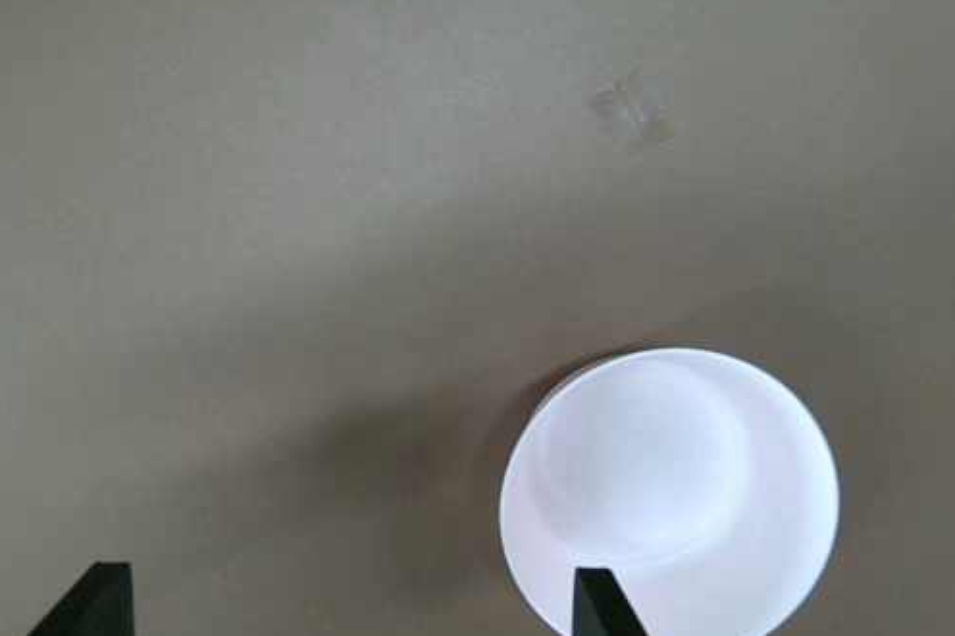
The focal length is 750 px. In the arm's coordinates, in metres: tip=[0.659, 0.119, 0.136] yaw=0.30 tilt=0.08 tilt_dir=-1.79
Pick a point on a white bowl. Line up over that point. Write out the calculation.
White bowl: pixel (672, 469)
Where the gripper would land: (391, 396)
Error right in the image ≈ 0.115 m
Error up in the image ≈ -0.032 m
Image right, in the arm's axes = (cos(yaw), sin(yaw)) = (cos(0.30), sin(0.30)) = (0.955, 0.296)
Image up, in the arm's axes = (-sin(yaw), cos(yaw)) = (-0.296, 0.955)
Move = error right × image right + error up × image up = 0.115 × (0.955, 0.296) + (-0.032) × (-0.296, 0.955) = (0.119, 0.003) m
New position = tip + move = (0.659, 0.119) + (0.119, 0.003) = (0.778, 0.122) m
Distance to move = √(0.119² + 0.003²) = 0.119 m
Lined up before moving (within 0.02 m)? 0.119 ≥ 0.02, so no
